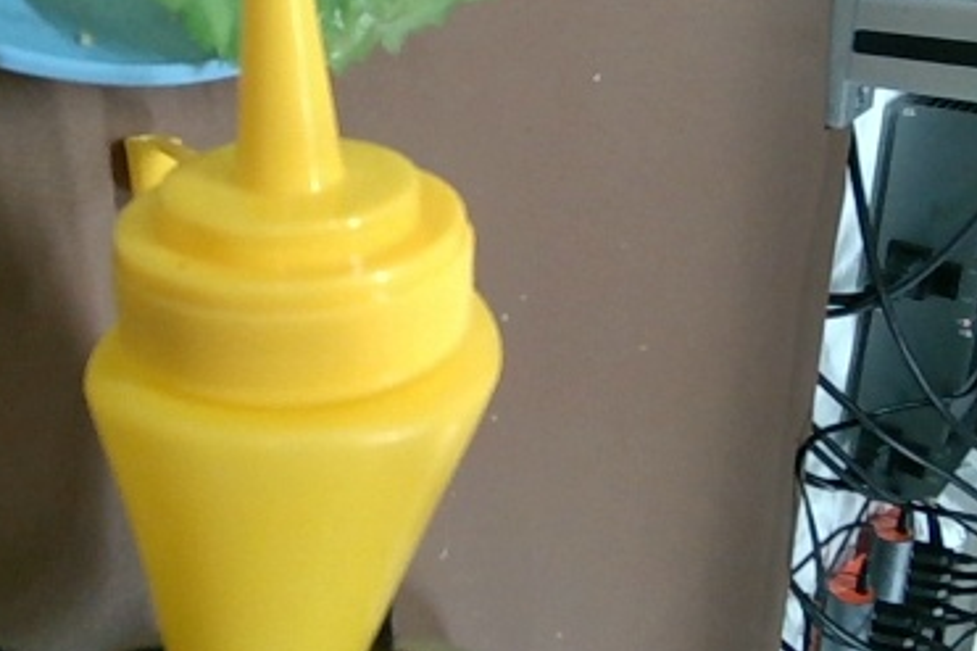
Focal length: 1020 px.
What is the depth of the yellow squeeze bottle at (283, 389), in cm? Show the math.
Physical span ≈ 3.6 cm
Opposite edges: (116, 326), (459, 455)
Span in pixels = √((459 - 116)² + (455 - 326)²) = 366 px
Distance from the camera = focal length · physical span / span in pixels = 1020 · 3.6 / 366 = 10.0 cm
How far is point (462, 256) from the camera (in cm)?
10.3
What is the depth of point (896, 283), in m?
0.524
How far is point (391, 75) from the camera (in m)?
0.233
